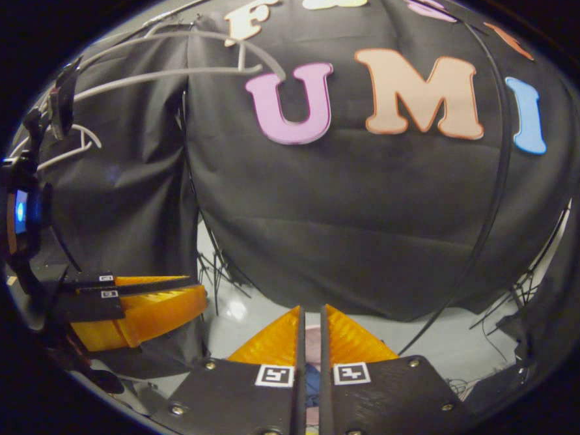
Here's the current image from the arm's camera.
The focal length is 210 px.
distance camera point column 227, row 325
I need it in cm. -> 101.6 centimetres
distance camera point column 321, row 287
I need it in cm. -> 86.1 centimetres
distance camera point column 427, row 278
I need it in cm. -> 64.0 centimetres
